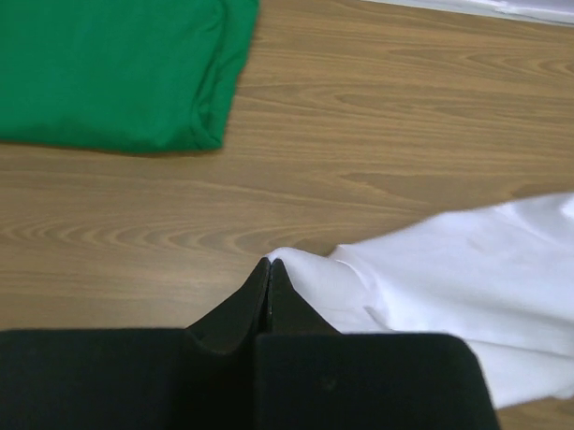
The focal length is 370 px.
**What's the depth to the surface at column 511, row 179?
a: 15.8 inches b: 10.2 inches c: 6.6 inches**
a

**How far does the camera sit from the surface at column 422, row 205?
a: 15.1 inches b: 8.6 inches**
a

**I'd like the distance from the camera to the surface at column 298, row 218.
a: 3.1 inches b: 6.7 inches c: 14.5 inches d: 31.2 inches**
c

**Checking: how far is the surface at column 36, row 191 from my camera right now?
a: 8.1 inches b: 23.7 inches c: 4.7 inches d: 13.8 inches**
d

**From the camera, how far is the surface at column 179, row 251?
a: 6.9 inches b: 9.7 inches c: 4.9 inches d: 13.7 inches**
d

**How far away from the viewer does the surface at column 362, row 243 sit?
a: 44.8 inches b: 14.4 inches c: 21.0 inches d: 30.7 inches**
b

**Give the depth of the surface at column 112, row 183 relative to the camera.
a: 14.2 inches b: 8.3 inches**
a

